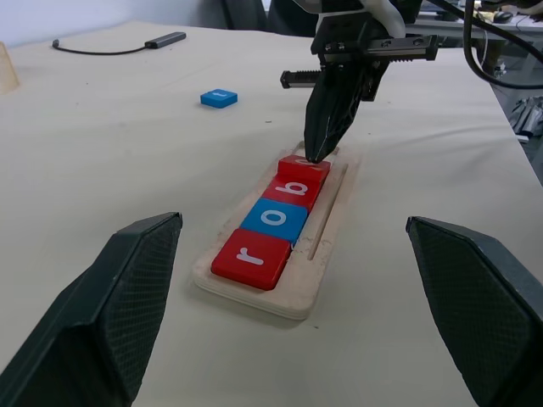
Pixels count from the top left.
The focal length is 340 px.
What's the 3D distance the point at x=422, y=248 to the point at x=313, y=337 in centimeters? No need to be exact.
Estimated: 9 cm.

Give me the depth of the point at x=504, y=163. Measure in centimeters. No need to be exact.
Roughly 30 cm from the viewpoint.

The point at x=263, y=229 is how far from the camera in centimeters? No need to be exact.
That's 20 cm.

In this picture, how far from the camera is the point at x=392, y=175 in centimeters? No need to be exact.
Looks like 28 cm.

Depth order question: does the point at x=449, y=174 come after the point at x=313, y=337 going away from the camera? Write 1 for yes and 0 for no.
1

